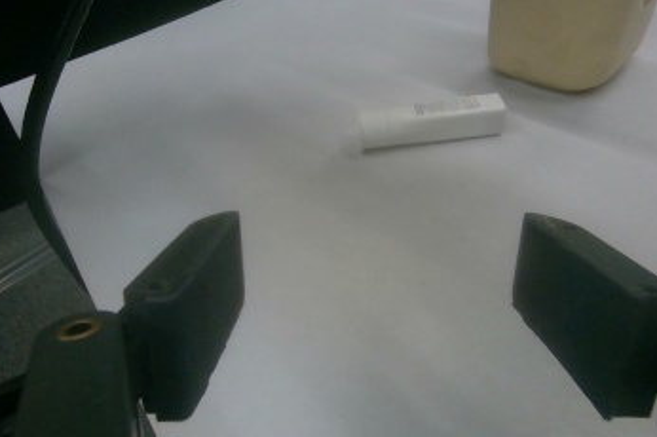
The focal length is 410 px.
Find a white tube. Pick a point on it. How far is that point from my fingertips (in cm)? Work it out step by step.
Where the fingertips would meet: at (373, 233), depth ≈ 11.2 cm
White tube: at (433, 120), depth ≈ 24.5 cm
Ahead = object depth - fingertip depth = 24.5 - 11.2 = 13.3 cm
Right of the fingertips ≈ 4.6 cm
Down from the fingertips ≈ -5.9 cm
Distance = √(ahead² + right² + down²) = √(13.3² + 4.6² + (-5.9)²) = 15.3 cm
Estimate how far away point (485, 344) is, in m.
0.167
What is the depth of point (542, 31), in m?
0.254
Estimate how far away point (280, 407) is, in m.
0.161
